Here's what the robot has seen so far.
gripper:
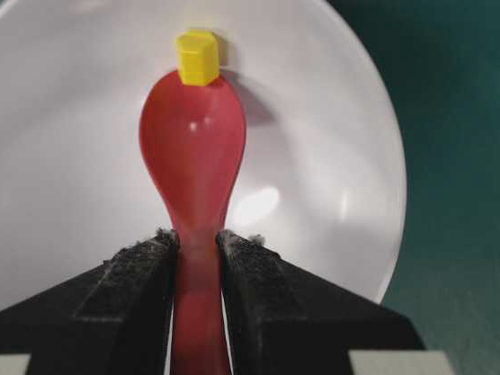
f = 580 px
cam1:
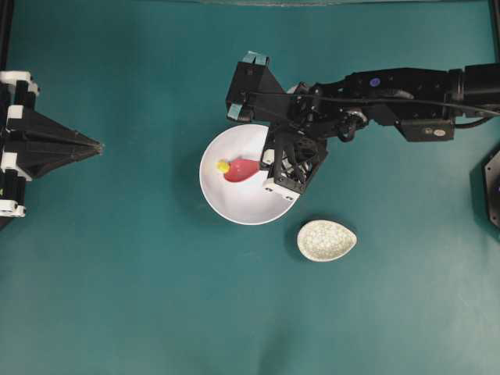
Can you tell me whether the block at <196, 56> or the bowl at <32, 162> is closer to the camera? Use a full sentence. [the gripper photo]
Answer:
The nearer to the camera, of the block at <196, 56> and the bowl at <32, 162>, is the block.
